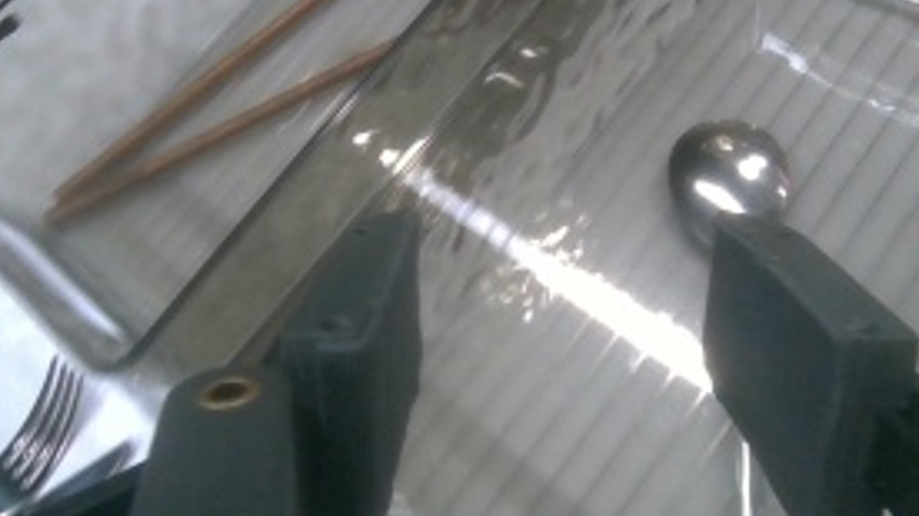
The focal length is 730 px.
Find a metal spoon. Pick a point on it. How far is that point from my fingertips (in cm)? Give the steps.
Where the fingertips would meet: at (555, 258), depth ≈ 11.2 cm
Metal spoon: at (730, 171), depth ≈ 23.2 cm
Ahead = object depth − fingertip depth = 23.2 − 11.2 = 12.0 cm
Right of the fingertips ≈ 6.6 cm
Down from the fingertips ≈ -2.1 cm
Distance = √(ahead² + right² + down²) = √(12.0² + 6.6² + (-2.1)²) = 13.9 cm
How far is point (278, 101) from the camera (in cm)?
29.7
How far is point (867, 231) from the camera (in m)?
0.221
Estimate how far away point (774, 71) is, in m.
0.254
